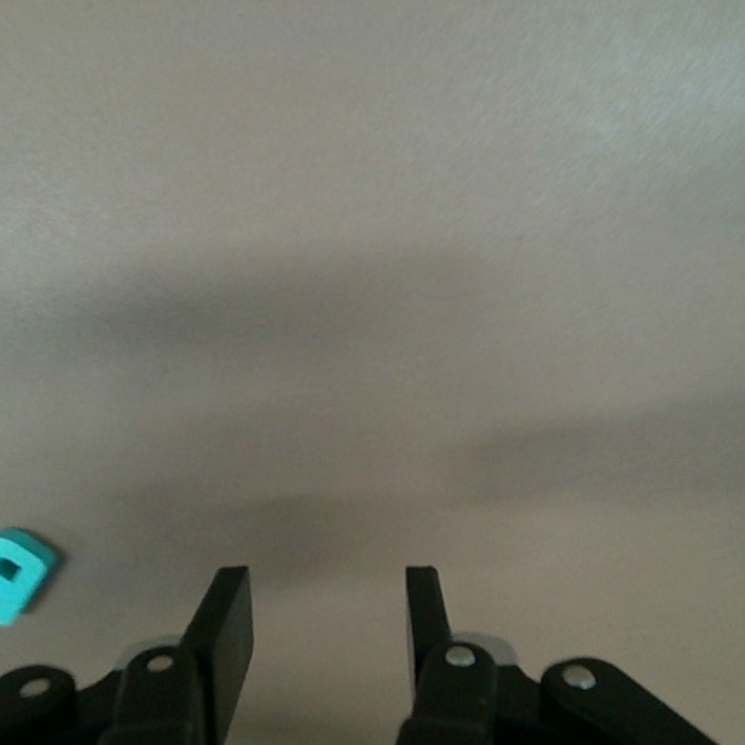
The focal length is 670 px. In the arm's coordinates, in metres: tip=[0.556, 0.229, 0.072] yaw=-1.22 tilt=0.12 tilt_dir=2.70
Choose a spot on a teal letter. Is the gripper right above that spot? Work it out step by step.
Teal letter: at (14, 563)
Spot straight below the gripper: (357, 480)
Gap right in the image ≈ -0.132 m
Gap up in the image ≈ -0.037 m
Image right, in the arm's axes = (cos(yaw), sin(yaw)) = (cos(-1.22), sin(-1.22)) = (0.344, -0.939)
Image up, in the arm's axes = (-sin(yaw), cos(yaw)) = (0.939, 0.344)
Move = gap right × image right + gap up × image up = -0.132 × (0.344, -0.939) + (-0.037) × (0.939, 0.344) = (-0.080, 0.111) m
New position = tip + move = (0.556, 0.229) + (-0.080, 0.111) = (0.476, 0.340) m
Distance to move = √((-0.080)² + 0.111²) = 0.137 m
Lined up (within 0.02 m)? 0.137 ≥ 0.02, so no
